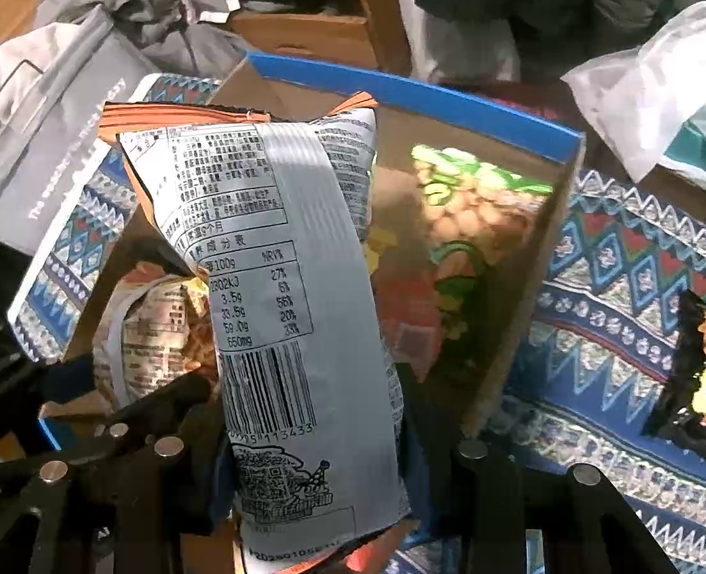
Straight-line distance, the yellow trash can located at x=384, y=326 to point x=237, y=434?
No yellow trash can in this image.
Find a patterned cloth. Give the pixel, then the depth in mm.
x=626, y=469, 197mm
